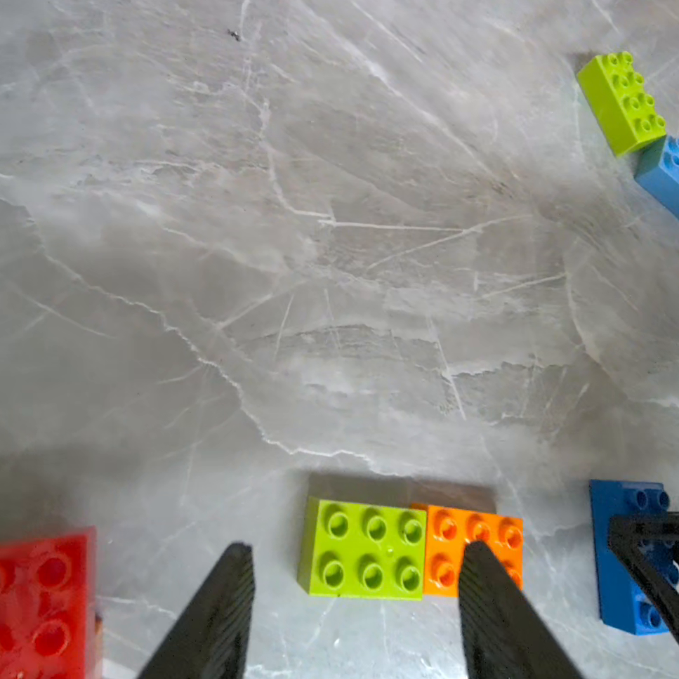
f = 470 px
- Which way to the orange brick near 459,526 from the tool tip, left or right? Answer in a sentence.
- For alignment with the orange brick near 459,526, the direction of travel is right.
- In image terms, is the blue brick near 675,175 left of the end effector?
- No.
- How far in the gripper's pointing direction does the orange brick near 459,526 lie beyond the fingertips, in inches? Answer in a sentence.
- Along the tool axis, the orange brick near 459,526 sits beyond the tool tip by 3.1 inches.
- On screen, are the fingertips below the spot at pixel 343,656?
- No.
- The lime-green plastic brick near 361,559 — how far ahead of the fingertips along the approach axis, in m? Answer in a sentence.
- Looking down the gripper's axis, the fingertips are behind the lime-green plastic brick near 361,559 by 0.061 meters.
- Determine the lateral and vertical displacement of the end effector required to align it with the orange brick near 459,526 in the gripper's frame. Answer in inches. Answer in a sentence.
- The in-plane displacement from the gripper axis to the orange brick near 459,526 amounts to 1.8 inches to the right and 3.3 inches down.
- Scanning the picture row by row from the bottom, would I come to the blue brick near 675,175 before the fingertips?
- No.
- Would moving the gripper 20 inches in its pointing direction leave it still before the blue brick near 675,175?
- No.
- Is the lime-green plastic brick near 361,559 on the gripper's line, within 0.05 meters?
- No.
